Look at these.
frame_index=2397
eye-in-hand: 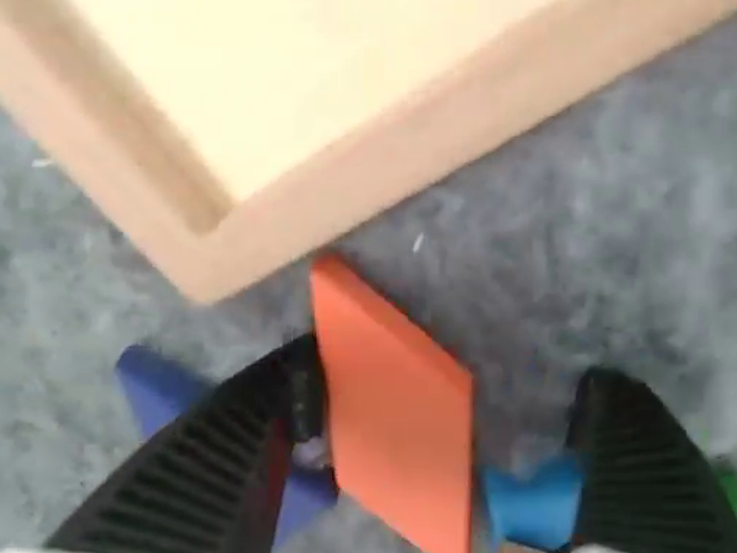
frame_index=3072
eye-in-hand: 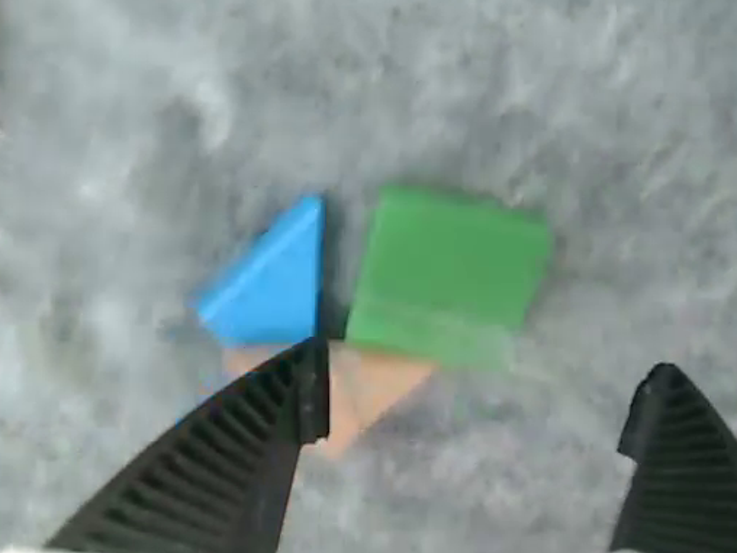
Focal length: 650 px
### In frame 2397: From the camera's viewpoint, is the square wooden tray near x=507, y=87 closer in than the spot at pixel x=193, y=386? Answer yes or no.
Yes

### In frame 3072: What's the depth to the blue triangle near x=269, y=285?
The depth is 5.3 in.

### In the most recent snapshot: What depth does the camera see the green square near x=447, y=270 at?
I'd say 5.2 in.

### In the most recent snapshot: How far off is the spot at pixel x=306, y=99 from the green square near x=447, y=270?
roughly 1.7 in

